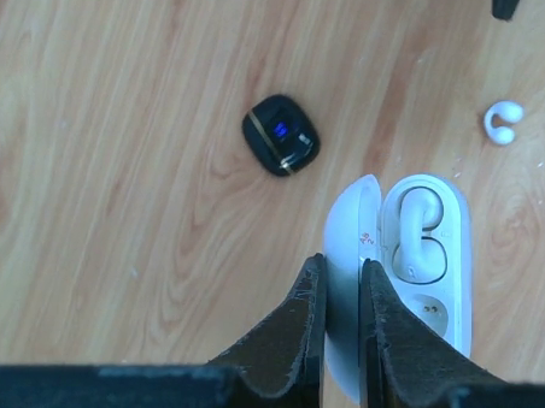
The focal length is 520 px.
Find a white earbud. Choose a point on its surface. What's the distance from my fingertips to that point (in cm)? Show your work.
Where the fingertips would meet: pixel (345, 269), depth: about 14.9 cm
White earbud: pixel (421, 262), depth: about 15.0 cm
Ahead = object depth - fingertip depth = 15.0 - 14.9 = 0.1 cm
Right of the fingertips: about 2.2 cm
Down from the fingertips: about -0.2 cm
Straight-line distance = sqrt(ahead^2 + right^2 + down^2) = sqrt(0.1^2 + 2.2^2 + (-0.2)^2) = 2.2 cm
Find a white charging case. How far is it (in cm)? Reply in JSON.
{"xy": [361, 228], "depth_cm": 14.2}
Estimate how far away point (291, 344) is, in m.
0.086
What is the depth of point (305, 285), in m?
0.118
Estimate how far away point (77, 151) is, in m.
0.388
